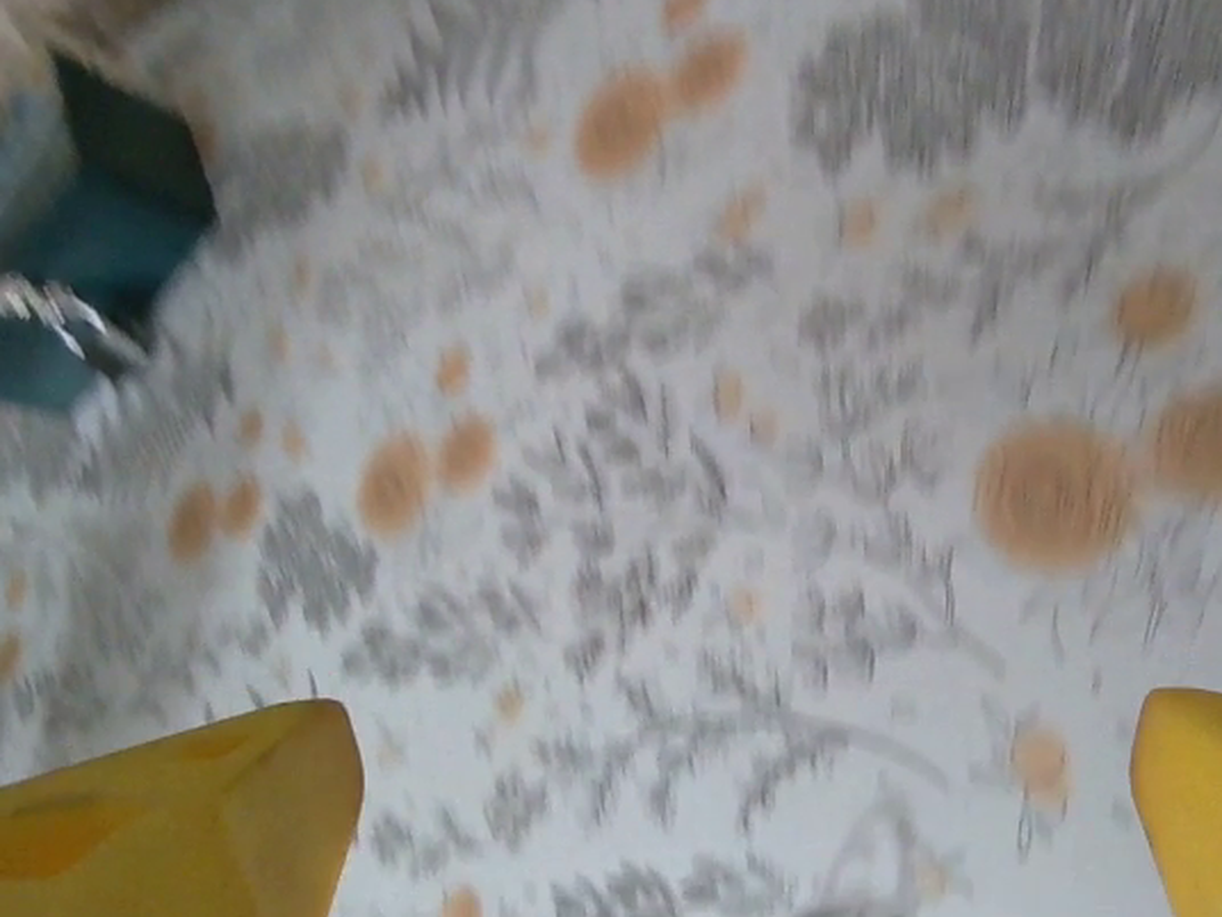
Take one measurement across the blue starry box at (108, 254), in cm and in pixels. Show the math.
Actual span ≈ 16.8 cm
Edge pixels: (108, 80), (108, 377)
Apparent span = 377 - 80 = 297 px
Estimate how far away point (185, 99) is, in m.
0.561
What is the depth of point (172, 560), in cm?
43.6
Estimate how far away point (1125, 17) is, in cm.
25.5
